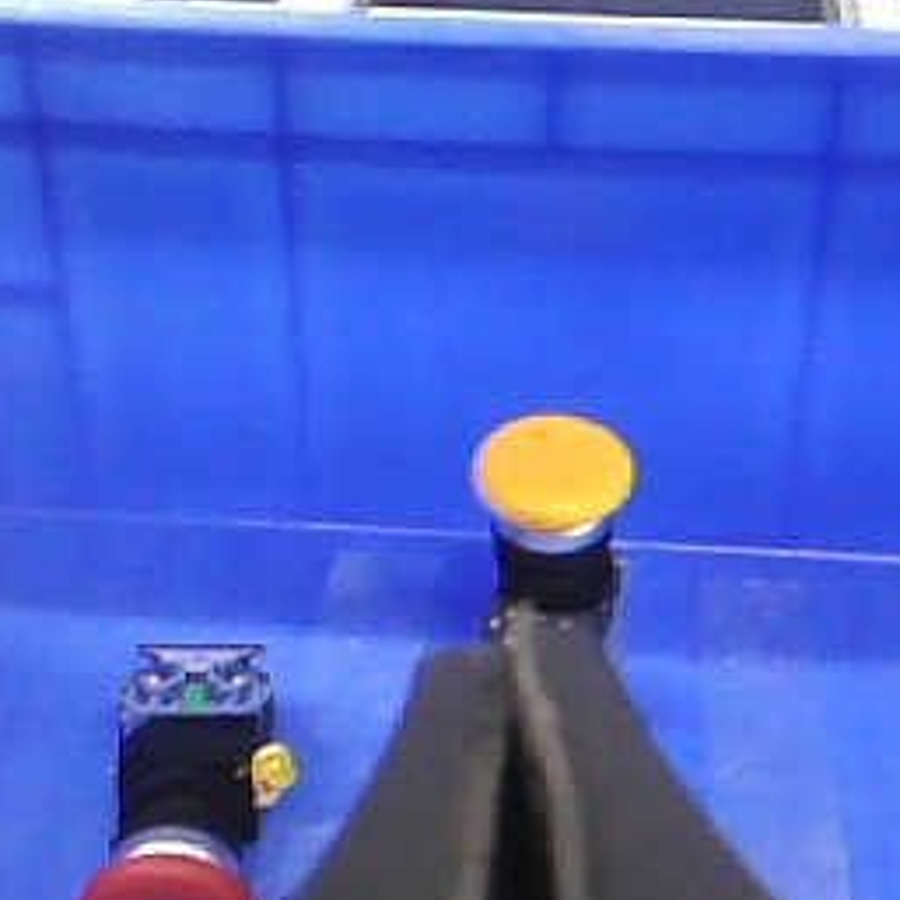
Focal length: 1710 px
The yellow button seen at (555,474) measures 4 cm across.
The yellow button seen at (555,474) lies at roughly 40 cm from the camera.
